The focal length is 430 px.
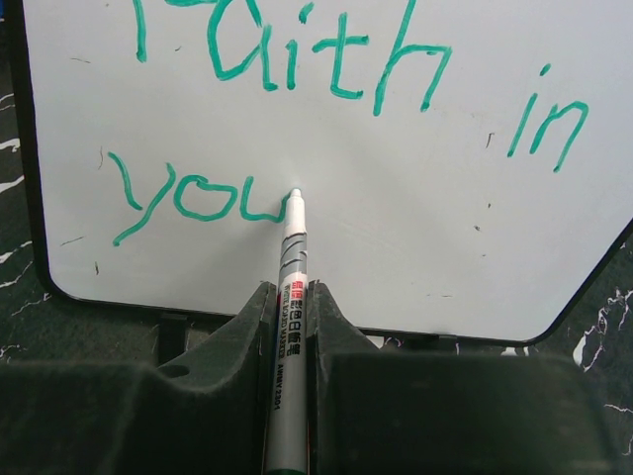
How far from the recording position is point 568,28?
0.165 metres

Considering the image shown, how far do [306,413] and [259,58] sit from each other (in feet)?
0.407

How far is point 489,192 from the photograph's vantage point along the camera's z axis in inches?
8.12

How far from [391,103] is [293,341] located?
0.349 ft

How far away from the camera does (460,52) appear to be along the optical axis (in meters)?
0.166

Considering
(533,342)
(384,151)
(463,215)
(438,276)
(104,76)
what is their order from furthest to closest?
(533,342)
(438,276)
(463,215)
(384,151)
(104,76)

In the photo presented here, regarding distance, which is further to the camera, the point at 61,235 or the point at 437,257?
the point at 437,257

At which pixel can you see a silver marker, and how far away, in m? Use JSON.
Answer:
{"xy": [293, 267], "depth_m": 0.149}

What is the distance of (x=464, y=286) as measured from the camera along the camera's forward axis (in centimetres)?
24.1

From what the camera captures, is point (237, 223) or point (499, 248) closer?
point (237, 223)

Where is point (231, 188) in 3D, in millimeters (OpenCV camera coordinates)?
(-37, -22, 190)

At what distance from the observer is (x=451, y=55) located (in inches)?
6.56

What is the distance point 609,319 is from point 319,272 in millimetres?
267

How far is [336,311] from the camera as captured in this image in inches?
4.61

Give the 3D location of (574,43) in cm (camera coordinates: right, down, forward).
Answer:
(10.2, -7.7, 16.8)

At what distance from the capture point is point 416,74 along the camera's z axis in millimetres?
170

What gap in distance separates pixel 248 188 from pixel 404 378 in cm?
16.7

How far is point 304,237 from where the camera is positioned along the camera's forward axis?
0.164 meters
